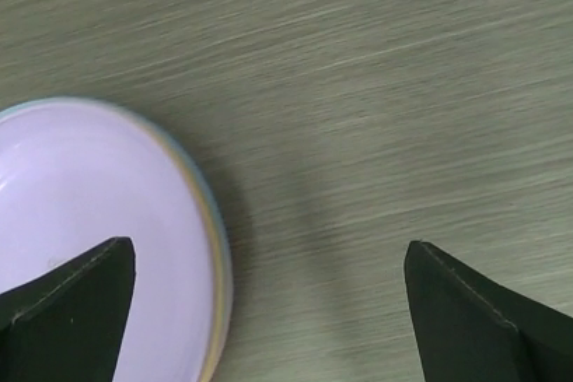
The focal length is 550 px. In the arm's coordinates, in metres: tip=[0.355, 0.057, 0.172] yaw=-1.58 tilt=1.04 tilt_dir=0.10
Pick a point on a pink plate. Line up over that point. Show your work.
Pink plate: pixel (60, 175)
Going straight down, the gripper lands at: (325, 266)
Gap right in the image ~ -0.153 m
Gap up in the image ~ 0.052 m
Image right, in the arm's axes = (cos(yaw), sin(yaw)) = (cos(-1.58), sin(-1.58)) = (-0.009, -1.000)
Image up, in the arm's axes = (-sin(yaw), cos(yaw)) = (1.000, -0.009)
Move = gap right * image right + gap up * image up = -0.153 * (-0.009, -1.000) + 0.052 * (1.000, -0.009) = (0.053, 0.153) m
New position = tip + move = (0.355, 0.057) + (0.053, 0.153) = (0.408, 0.210) m
Length of the move = sqrt(0.053**2 + 0.153**2) = 0.162 m
Lined up already (within 0.02 m)? 0.162 >= 0.02, so no
